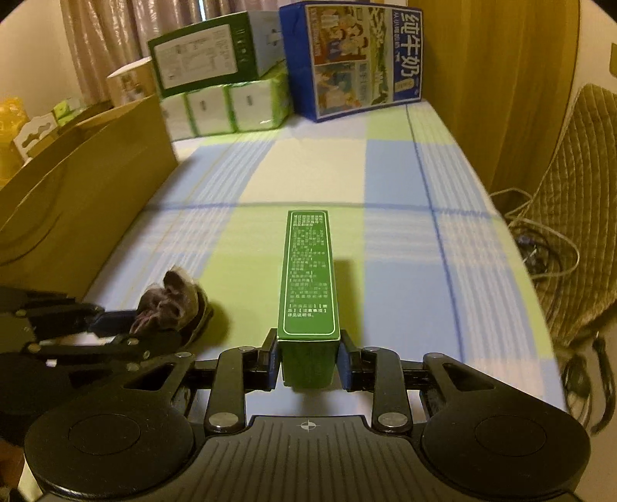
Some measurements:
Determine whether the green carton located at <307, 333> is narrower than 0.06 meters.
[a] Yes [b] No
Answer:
[a] Yes
